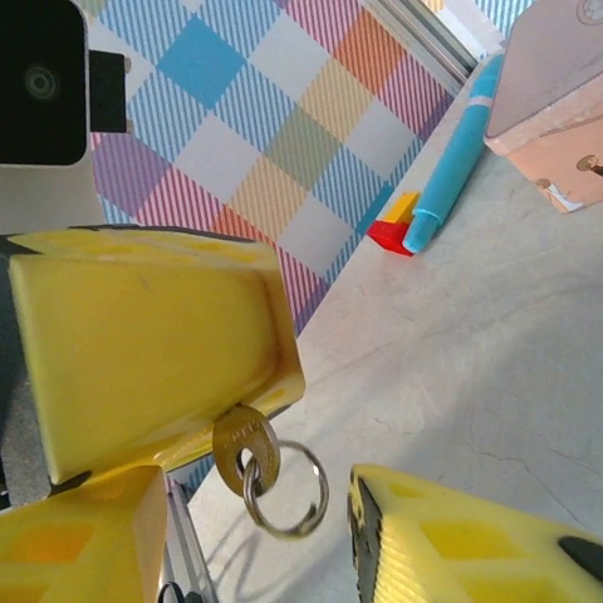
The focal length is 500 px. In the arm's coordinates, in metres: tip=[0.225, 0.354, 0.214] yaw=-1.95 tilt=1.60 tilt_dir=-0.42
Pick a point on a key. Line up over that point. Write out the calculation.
Key: at (244, 430)
Going straight down, the gripper lands at: (255, 489)
Offset right in the picture ≈ 0.016 m (measured in the arm's xy plane; from this camera angle, the point appears left of the landing spot)
Offset up in the picture ≈ -0.010 m (measured in the arm's xy plane; from this camera angle, the point appears above the landing spot)
Picture right, in the arm's axes = (cos(yaw), sin(yaw)) = (cos(-1.95), sin(-1.95)) = (-0.370, -0.929)
Picture up, in the arm's axes = (-sin(yaw), cos(yaw)) = (0.929, -0.370)
Move = offset right × picture right + offset up × picture up = 0.016 × (-0.370, -0.929) + (-0.010) × (0.929, -0.370) = (-0.015, -0.011) m
Target = tip + move = (0.225, 0.354) + (-0.015, -0.011) = (0.210, 0.343) m
Length of the move = √((-0.015)² + (-0.011)²) = 0.019 m
Lined up before the move (within 0.02 m)? 0.019 < 0.02, so yes
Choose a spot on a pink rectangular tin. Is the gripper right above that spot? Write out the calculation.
Pink rectangular tin: at (573, 116)
Going straight down, the gripper lands at: (255, 489)
Offset right in the picture ≈ 0.167 m
Offset up in the picture ≈ 0.252 m
Picture right, in the arm's axes = (cos(yaw), sin(yaw)) = (cos(-1.95), sin(-1.95)) = (-0.370, -0.929)
Picture up, in the arm's axes = (-sin(yaw), cos(yaw)) = (0.929, -0.370)
Move = offset right × picture right + offset up × picture up = 0.167 × (-0.370, -0.929) + 0.252 × (0.929, -0.370) = (0.172, -0.248) m
Target = tip + move = (0.225, 0.354) + (0.172, -0.248) = (0.397, 0.106) m
Length of the move = √(0.172² + (-0.248)²) = 0.302 m
Lined up (within 0.02 m)? 0.302 ≥ 0.02, so no
